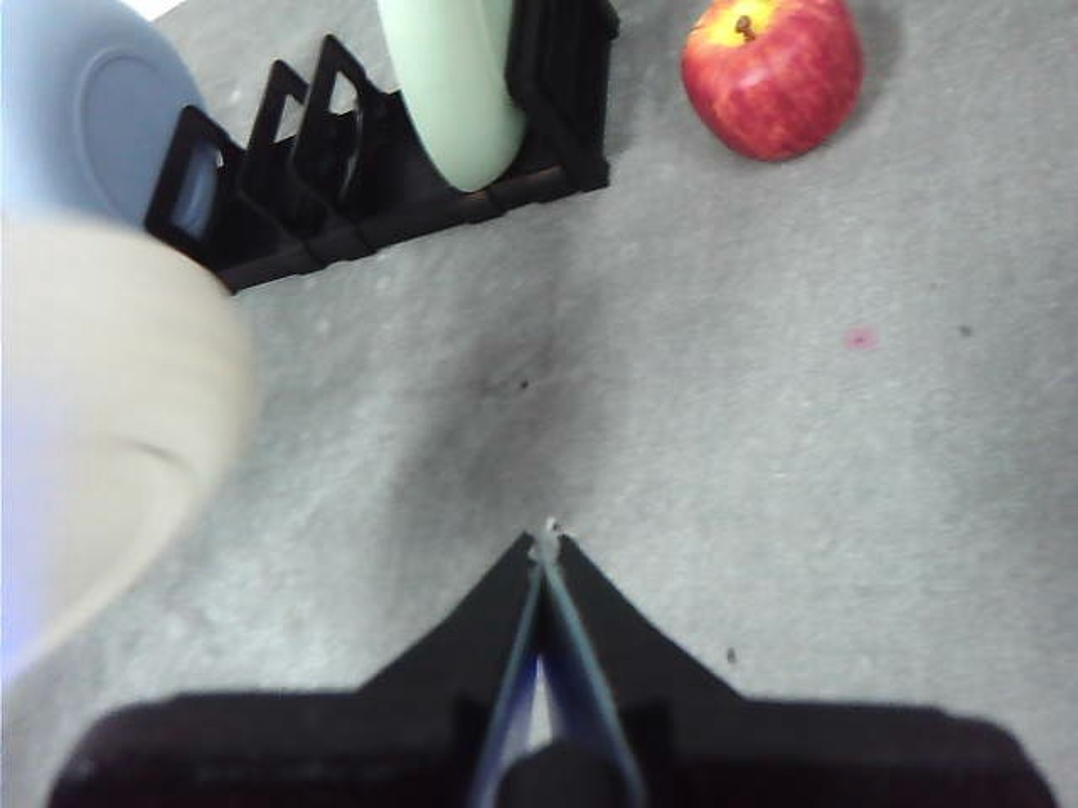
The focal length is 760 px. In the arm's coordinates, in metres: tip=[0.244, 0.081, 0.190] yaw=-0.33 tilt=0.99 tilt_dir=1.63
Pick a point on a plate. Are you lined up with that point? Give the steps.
Plate: at (85, 438)
Where the gripper would land if it went straight down: (802, 695)
Offset right in the image: about -0.146 m
Offset up in the image: about 0.053 m
Image right, in the arm's axes = (cos(yaw), sin(yaw)) = (cos(-0.33), sin(-0.33)) = (0.946, -0.324)
Image up, in the arm's axes = (-sin(yaw), cos(yaw)) = (0.324, 0.946)
Move = offset right * image right + offset up * image up = -0.146 * (0.946, -0.324) + 0.053 * (0.324, 0.946) = (-0.121, 0.097) m
Target = tip + move = (0.244, 0.081) + (-0.121, 0.097) = (0.123, 0.178) m
Length of the move = sqrt((-0.121)^2 + 0.097^2) = 0.155 m
Lined up (within 0.02 m)? 0.155 >= 0.02, so no
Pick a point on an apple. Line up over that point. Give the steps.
Apple: at (773, 71)
Where the gripper would land if it went straight down: (802, 695)
Offset right in the image: about 0.041 m, after correcting for the viewing angle (in raw pixels, the point is left of the landing spot)
Offset up in the image: about 0.223 m
Image right, in the arm's axes = (cos(yaw), sin(yaw)) = (cos(-0.33), sin(-0.33)) = (0.946, -0.324)
Image up, in the arm's axes = (-sin(yaw), cos(yaw)) = (0.324, 0.946)
Move = offset right * image right + offset up * image up = 0.041 * (0.946, -0.324) + 0.223 * (0.324, 0.946) = (0.111, 0.198) m
Target = tip + move = (0.244, 0.081) + (0.111, 0.198) = (0.355, 0.279) m
Length of the move = sqrt(0.111^2 + 0.198^2) = 0.227 m
Lined up already (within 0.02 m)? 0.227 >= 0.02, so no
